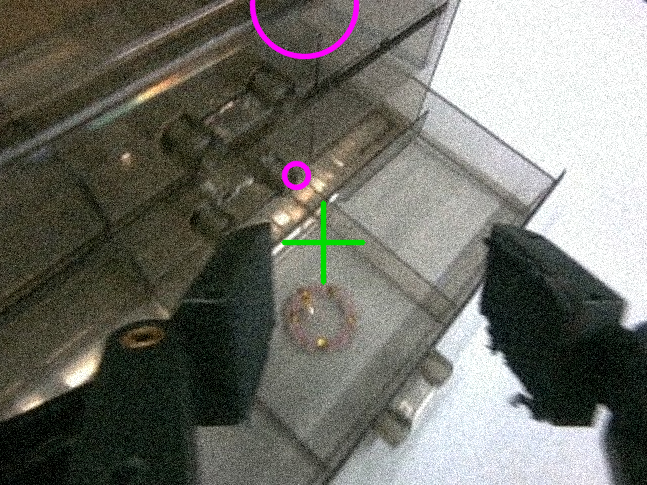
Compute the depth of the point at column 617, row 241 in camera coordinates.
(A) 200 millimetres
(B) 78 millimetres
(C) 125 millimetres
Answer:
A
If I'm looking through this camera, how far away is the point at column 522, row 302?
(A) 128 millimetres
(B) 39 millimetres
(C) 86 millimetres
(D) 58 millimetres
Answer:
C
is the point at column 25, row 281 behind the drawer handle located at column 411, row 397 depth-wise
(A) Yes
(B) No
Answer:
B
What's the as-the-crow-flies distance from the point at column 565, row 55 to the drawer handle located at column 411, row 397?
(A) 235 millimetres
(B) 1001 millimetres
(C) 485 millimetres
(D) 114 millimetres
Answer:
A
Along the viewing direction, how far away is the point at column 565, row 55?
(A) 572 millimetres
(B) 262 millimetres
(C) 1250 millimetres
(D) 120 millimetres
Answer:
B
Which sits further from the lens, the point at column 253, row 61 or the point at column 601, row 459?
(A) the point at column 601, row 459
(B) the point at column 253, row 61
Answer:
A
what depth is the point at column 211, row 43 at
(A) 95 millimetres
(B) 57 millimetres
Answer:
A
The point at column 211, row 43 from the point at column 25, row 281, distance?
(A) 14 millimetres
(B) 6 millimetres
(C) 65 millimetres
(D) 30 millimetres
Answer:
C
